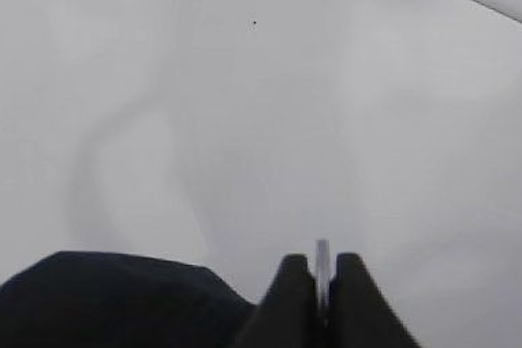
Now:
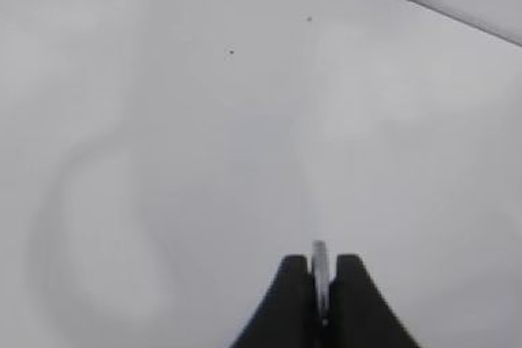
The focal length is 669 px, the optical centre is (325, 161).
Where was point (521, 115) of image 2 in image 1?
out of view
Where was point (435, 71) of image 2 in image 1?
[450, 50]
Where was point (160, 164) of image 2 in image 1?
[184, 128]
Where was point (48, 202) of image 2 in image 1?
[77, 160]
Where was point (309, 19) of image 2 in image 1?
out of view
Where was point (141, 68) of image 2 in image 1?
[167, 36]
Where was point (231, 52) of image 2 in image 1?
[254, 24]
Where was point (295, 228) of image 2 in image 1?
[312, 194]
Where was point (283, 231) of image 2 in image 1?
[300, 196]
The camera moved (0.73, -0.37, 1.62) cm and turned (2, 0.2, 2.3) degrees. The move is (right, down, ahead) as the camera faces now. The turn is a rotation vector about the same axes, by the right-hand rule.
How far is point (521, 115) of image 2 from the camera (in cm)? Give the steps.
Same point in image 1: out of view, so can't triangulate
Depth by eye ≈ 34.5 cm
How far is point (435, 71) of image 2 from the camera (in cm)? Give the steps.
Same point in image 1: (450, 50)
Lens distortion: small
Corrected for the turn = (450, 50) rotated by (-2, -0.2, -2.3) degrees = (443, 69)
Parallax in x = 443 - 435 = 8 px, too small to triangulate
Depth by eye ≈ 36.5 cm
